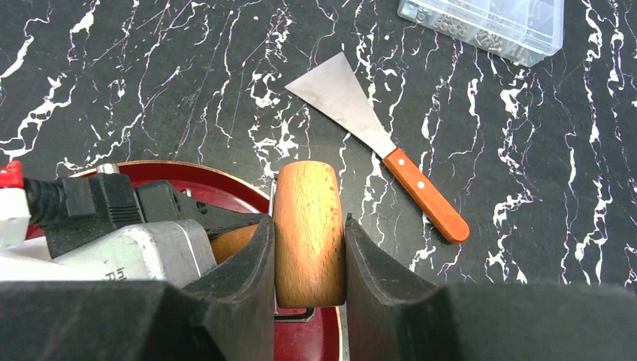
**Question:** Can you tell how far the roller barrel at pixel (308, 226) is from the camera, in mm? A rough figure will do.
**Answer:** 126mm

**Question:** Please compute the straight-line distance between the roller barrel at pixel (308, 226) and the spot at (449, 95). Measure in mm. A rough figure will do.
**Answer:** 330mm

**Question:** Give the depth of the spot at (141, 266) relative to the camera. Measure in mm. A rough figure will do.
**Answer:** 75mm

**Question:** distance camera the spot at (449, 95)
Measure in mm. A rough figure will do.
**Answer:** 388mm

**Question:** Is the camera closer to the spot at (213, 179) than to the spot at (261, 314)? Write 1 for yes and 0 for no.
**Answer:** 0

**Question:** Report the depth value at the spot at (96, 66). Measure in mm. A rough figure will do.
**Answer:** 312mm

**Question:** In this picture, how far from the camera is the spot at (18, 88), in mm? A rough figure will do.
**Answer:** 292mm

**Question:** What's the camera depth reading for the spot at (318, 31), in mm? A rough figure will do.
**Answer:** 374mm

